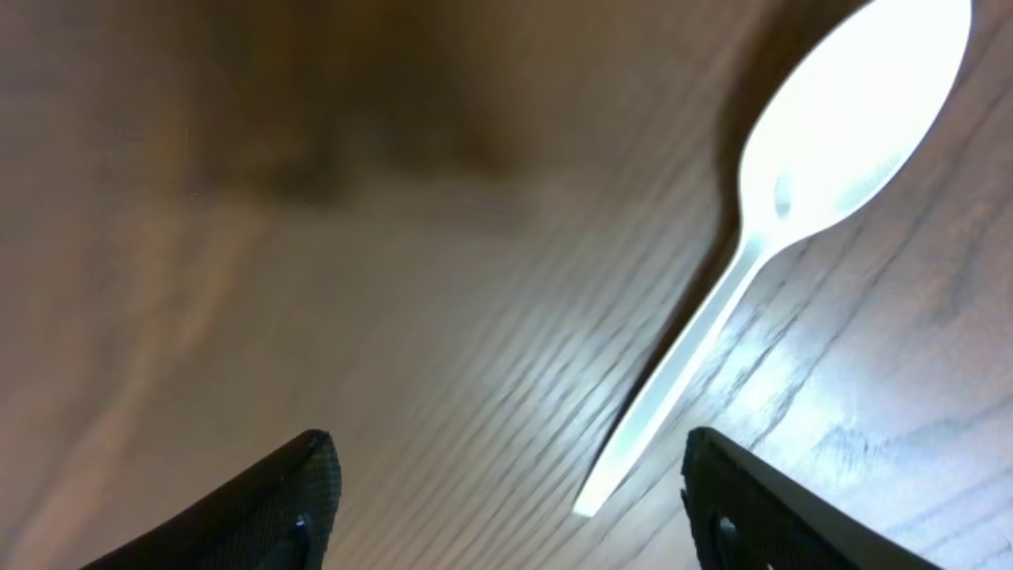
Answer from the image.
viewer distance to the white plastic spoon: 12.2 cm.
